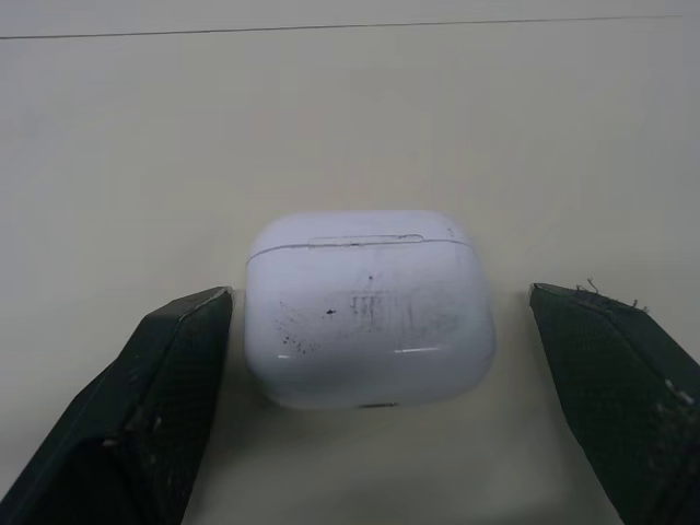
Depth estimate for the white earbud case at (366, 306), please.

Approximately 8.1 cm.

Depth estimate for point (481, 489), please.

Approximately 8.4 cm.

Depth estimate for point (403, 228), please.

Approximately 9.5 cm.

